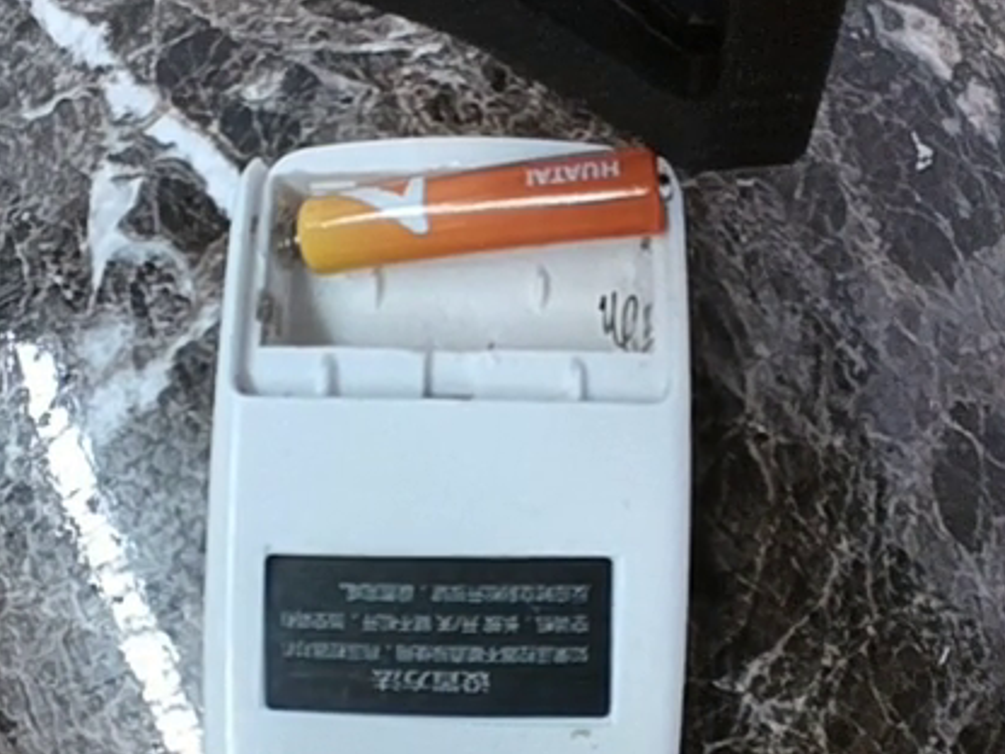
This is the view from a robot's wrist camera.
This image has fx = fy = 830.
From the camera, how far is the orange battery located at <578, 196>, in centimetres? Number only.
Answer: 8.7
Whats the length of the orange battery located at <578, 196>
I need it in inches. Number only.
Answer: 1.6
